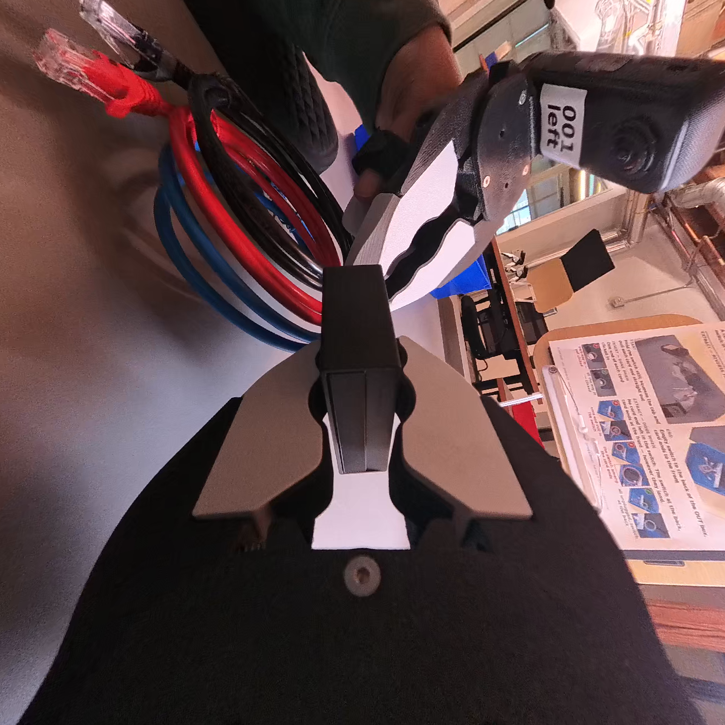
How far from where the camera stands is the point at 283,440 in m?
0.079

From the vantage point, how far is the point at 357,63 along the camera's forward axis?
0.639ft

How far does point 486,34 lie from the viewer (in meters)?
4.264

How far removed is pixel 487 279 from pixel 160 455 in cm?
55.8

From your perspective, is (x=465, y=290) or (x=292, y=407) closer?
(x=292, y=407)

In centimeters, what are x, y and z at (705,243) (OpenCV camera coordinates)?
(373.1, -129.1, 330.8)

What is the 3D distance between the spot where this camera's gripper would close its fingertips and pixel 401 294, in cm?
5.0

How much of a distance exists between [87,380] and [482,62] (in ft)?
14.541

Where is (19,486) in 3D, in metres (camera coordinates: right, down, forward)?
(-0.101, 0.037, 0.090)

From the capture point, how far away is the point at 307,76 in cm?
28.9

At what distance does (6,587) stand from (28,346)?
0.069 meters

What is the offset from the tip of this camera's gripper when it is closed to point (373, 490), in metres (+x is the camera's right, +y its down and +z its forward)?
(0.009, 0.114, 0.107)

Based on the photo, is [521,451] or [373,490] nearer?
[521,451]

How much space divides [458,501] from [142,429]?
12.1 cm

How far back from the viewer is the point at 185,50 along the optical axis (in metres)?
0.190

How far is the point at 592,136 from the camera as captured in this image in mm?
151

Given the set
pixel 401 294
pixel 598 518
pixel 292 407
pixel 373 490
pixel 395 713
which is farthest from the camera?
pixel 373 490

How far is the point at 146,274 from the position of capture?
0.447 feet

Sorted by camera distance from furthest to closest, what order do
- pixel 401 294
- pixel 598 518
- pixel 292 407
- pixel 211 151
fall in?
1. pixel 401 294
2. pixel 211 151
3. pixel 292 407
4. pixel 598 518

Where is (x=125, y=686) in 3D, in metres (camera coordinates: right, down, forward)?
(-0.030, 0.042, 0.039)

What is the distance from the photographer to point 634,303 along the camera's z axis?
4.172 metres

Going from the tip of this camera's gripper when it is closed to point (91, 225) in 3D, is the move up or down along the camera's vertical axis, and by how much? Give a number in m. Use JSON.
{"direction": "up", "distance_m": 0.047}

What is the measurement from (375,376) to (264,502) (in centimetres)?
4.3

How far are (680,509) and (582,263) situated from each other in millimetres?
1943

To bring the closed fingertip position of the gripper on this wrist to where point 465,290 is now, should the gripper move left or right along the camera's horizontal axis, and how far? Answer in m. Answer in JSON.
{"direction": "right", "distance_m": 0.198}

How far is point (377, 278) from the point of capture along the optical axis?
113 millimetres
